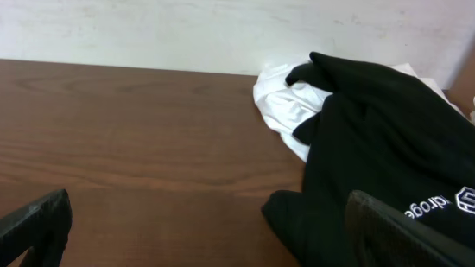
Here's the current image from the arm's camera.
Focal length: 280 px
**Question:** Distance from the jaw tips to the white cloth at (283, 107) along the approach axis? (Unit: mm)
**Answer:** ~344 millimeters

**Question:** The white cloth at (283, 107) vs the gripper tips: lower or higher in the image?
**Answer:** higher

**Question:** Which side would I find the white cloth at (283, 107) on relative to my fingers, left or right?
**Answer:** right

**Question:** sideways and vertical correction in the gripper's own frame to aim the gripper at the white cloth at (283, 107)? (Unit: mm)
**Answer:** right 123 millimeters and down 114 millimeters

